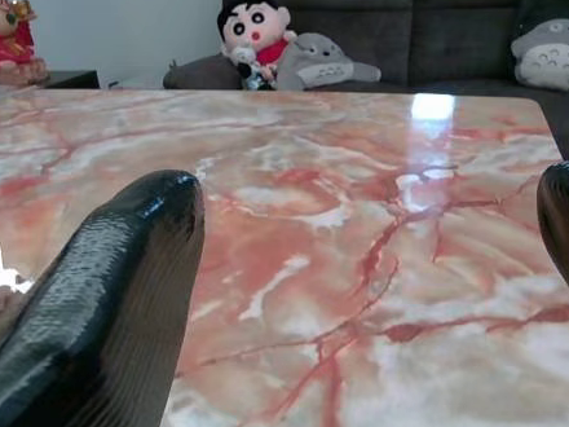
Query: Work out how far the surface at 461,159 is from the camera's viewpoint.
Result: It's roughly 0.507 meters from the lens.
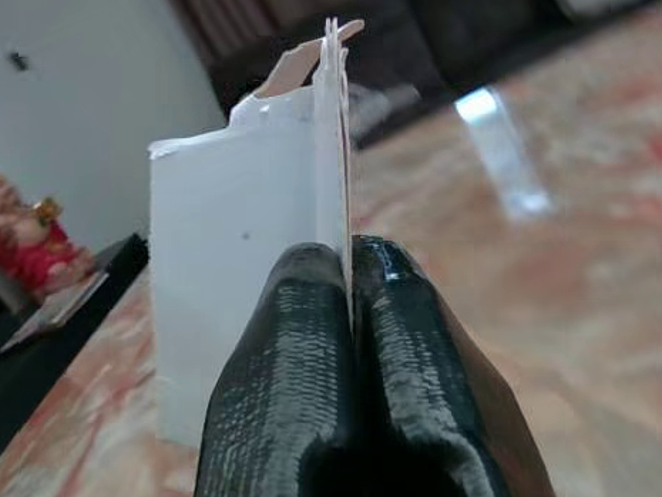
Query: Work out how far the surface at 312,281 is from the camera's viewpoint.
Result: It's roughly 0.074 meters from the lens.
